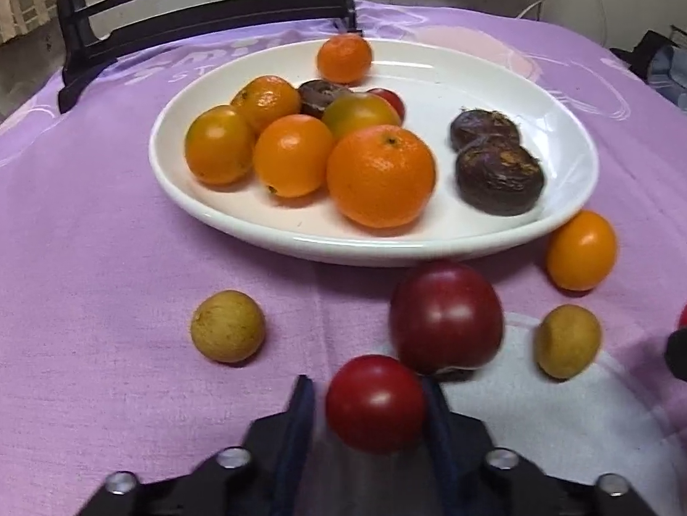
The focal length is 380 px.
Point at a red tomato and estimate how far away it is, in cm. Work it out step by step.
Location: (377, 405)
Endpoints: (325, 404), (425, 404)
Apparent span = 425 − 325 = 100 px
Actual span ≈ 2.9 cm
Depth = focal length × actual span ÷ apparent span = 380 × 2.9 ÷ 100 = 11.0 cm
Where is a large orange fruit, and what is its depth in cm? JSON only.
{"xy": [380, 171], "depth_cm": 13.7}
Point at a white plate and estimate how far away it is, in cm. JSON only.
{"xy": [438, 81], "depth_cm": 26.8}
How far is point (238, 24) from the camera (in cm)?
34.1
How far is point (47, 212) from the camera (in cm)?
17.7
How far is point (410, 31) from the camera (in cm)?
36.2
